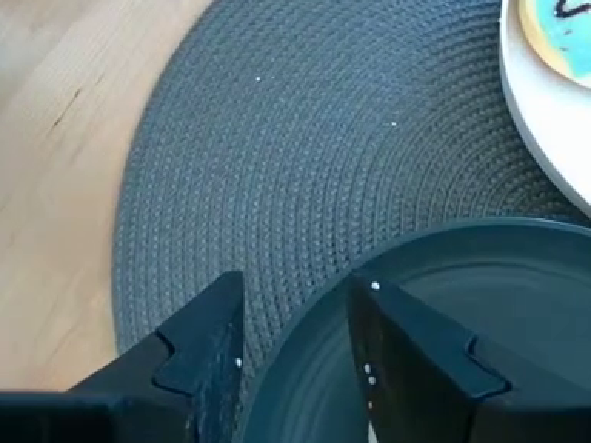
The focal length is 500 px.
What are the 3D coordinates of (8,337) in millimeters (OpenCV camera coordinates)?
(-123, 50, 201)

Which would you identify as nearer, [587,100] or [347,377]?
[347,377]

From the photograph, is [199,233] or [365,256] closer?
[365,256]

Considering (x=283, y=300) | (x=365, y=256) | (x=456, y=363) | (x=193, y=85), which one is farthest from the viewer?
(x=193, y=85)

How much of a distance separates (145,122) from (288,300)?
0.104 meters

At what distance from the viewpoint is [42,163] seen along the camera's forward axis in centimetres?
21.8

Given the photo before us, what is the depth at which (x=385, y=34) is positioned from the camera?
0.783 feet

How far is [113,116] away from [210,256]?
82 millimetres

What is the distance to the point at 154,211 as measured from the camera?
0.214m

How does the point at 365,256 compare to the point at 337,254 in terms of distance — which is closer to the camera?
the point at 365,256

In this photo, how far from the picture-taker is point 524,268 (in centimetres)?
20.0

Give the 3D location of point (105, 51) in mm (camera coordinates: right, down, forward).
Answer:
(-93, -83, 232)

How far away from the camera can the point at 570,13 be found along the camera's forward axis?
0.680 ft

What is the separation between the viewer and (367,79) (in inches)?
9.17

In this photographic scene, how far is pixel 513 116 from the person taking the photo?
21.3 centimetres

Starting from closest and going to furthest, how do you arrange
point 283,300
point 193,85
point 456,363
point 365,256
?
1. point 456,363
2. point 365,256
3. point 283,300
4. point 193,85

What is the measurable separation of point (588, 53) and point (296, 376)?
6.68 inches

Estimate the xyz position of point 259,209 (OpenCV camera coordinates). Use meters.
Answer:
(-0.016, -0.005, 0.216)

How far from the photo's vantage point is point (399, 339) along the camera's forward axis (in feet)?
0.255

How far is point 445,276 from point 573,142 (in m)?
0.077

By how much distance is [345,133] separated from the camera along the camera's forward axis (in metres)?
0.226

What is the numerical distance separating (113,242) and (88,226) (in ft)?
0.046

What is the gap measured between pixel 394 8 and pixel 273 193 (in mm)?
109
